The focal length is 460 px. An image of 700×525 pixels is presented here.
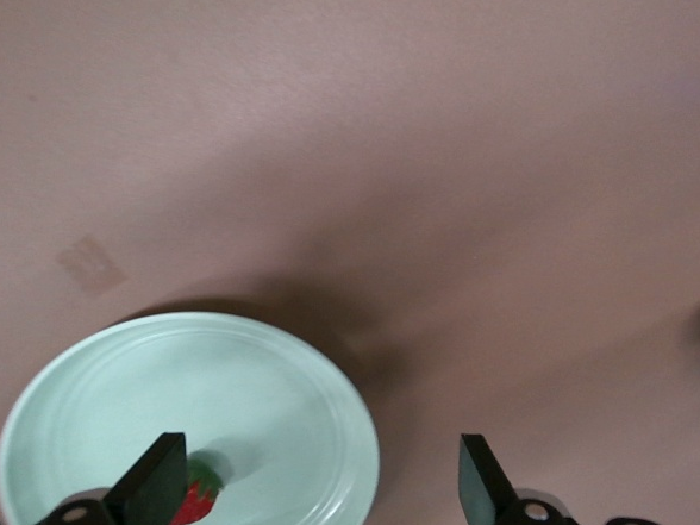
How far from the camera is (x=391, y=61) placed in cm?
23.6

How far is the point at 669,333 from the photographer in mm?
297

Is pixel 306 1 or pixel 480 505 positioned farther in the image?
pixel 306 1

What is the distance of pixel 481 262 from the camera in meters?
0.27

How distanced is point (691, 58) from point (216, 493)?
14.24 inches

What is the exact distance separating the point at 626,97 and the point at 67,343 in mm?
338

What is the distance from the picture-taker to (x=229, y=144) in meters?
0.24

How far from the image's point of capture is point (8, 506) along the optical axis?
9.30 inches

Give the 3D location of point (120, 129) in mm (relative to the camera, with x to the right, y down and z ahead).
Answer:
(-113, -66, 228)

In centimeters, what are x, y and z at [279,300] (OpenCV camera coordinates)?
(-4.0, 2.1, 25.9)

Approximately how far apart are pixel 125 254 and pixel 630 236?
29.0 cm

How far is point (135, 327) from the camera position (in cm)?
23.2

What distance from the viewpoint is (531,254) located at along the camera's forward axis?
27.1 centimetres

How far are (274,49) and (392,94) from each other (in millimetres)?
63

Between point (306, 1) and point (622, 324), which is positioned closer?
point (306, 1)

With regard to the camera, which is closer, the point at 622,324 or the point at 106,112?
the point at 106,112

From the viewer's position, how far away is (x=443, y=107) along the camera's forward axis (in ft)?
0.80

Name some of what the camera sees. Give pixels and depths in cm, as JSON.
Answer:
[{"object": "mint-green plate", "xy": [266, 372], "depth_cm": 26.1}]
